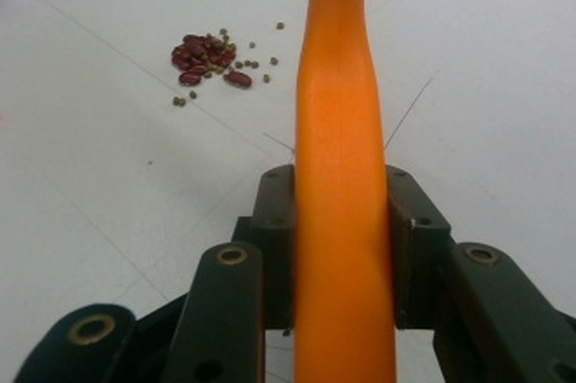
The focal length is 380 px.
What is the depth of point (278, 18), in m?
0.288
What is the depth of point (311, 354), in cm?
7.8
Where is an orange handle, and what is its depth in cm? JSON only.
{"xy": [344, 323], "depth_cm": 7.8}
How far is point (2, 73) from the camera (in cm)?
26.0
